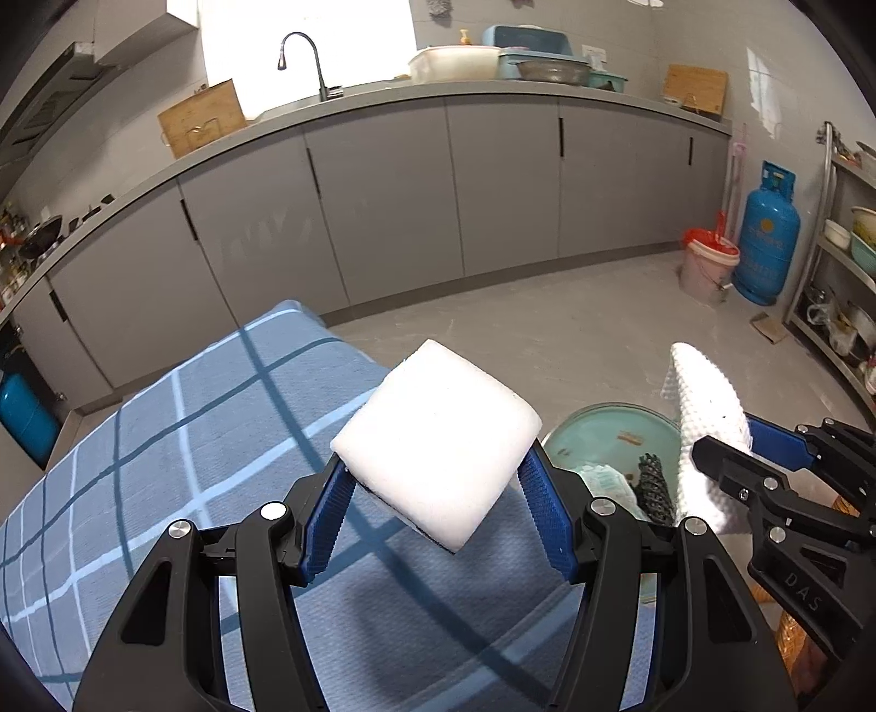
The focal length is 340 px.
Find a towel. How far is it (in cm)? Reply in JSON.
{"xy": [701, 391], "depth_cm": 12.4}
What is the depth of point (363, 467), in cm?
9.3
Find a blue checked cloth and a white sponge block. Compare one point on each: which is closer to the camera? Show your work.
Blue checked cloth: at (405, 624), depth ~ 14.0 cm
White sponge block: at (442, 436), depth ~ 10.0 cm
Compare the depths: 10.0 < 14.0
Answer: white sponge block
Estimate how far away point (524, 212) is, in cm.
108.7
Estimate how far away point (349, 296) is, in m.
1.135
